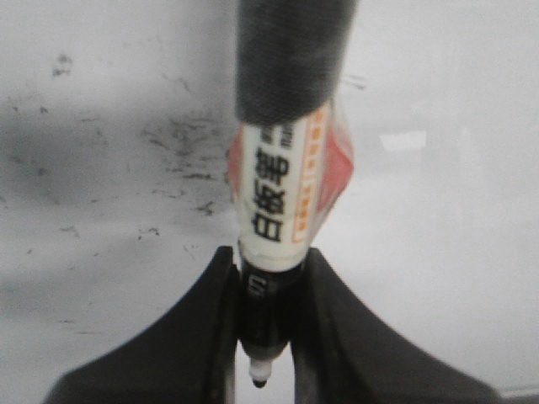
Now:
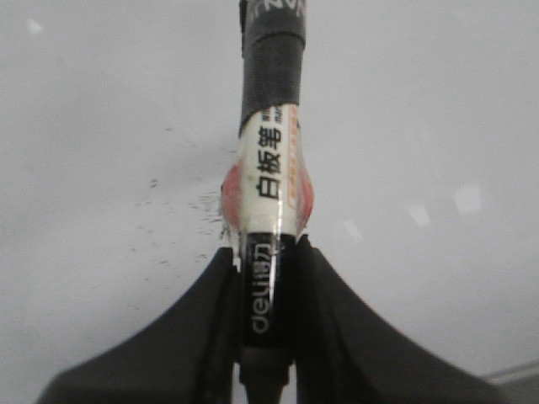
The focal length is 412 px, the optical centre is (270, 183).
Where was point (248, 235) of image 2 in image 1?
moved
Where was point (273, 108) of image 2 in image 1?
moved
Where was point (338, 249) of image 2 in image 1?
[403, 259]
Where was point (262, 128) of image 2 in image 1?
moved
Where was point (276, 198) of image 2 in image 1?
moved
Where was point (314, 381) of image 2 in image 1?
on the gripper
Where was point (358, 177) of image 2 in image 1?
[513, 150]
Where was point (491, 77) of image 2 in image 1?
out of view
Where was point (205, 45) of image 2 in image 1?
out of view
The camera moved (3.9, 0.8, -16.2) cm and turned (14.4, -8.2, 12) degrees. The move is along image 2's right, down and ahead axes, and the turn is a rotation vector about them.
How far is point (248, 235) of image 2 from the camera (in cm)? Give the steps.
In image 1: it moved, so can't triangulate
Estimated depth ≈ 11.2 cm
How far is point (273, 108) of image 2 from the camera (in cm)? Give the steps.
In image 1: it moved, so can't triangulate
Estimated depth ≈ 11.6 cm
